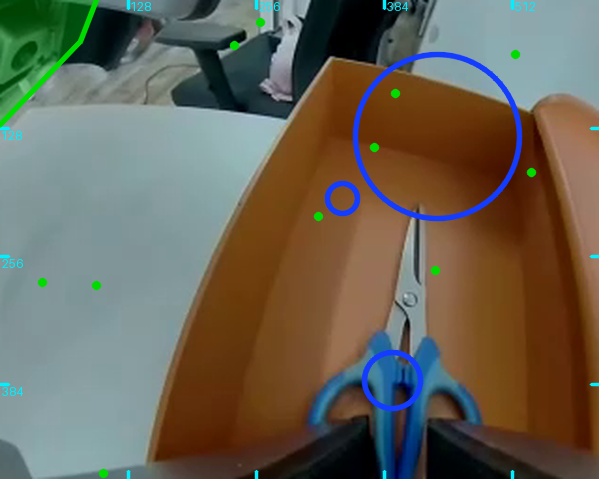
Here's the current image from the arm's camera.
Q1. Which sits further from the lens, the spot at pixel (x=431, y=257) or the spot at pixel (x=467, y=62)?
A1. The spot at pixel (x=467, y=62)

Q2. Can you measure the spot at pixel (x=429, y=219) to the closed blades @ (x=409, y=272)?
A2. 39 mm

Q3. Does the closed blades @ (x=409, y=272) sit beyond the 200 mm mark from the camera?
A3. No

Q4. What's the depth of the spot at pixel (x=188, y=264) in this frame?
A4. 185 mm

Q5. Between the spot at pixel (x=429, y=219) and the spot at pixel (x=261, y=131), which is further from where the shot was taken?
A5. The spot at pixel (x=261, y=131)

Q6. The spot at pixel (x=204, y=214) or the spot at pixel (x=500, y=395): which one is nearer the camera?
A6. The spot at pixel (x=500, y=395)

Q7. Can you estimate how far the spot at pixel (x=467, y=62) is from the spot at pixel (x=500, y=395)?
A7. 534 mm

